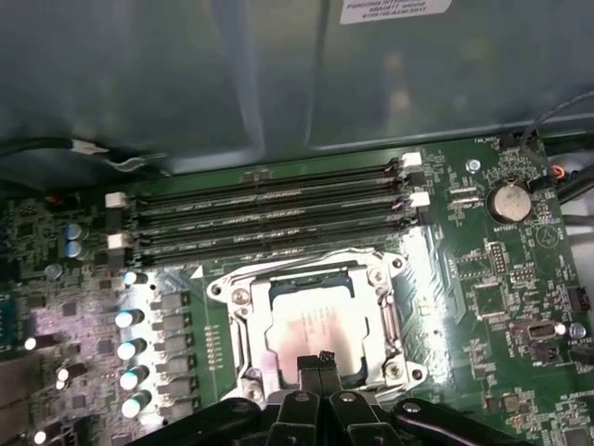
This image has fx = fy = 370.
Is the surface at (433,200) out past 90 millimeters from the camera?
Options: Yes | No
Yes
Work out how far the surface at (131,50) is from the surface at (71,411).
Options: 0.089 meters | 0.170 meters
0.170 meters
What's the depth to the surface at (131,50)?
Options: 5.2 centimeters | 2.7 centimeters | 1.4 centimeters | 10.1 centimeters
10.1 centimeters
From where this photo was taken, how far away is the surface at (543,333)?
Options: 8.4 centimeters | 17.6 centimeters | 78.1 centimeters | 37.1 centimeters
17.6 centimeters
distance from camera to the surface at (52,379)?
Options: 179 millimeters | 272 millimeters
179 millimeters
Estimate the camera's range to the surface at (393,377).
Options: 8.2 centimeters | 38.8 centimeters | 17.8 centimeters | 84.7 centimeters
17.8 centimeters
